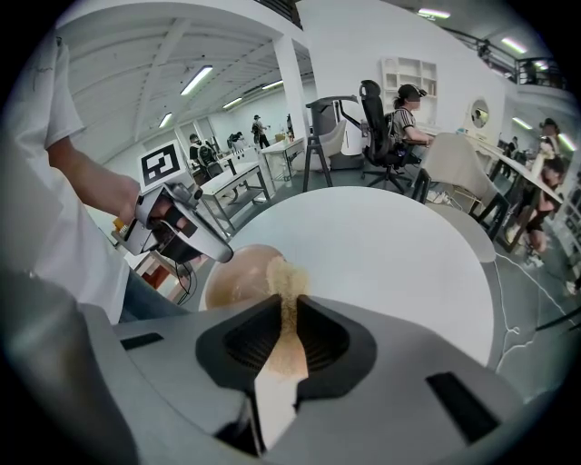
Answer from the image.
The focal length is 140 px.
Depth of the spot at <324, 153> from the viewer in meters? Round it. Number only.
1.0
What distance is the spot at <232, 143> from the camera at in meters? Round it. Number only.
4.2
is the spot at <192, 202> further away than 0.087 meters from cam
Yes
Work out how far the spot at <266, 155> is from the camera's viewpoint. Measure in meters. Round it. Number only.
2.1
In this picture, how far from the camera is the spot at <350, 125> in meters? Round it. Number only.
1.5
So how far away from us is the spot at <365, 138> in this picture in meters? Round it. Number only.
1.7
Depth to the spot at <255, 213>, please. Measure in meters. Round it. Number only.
1.6
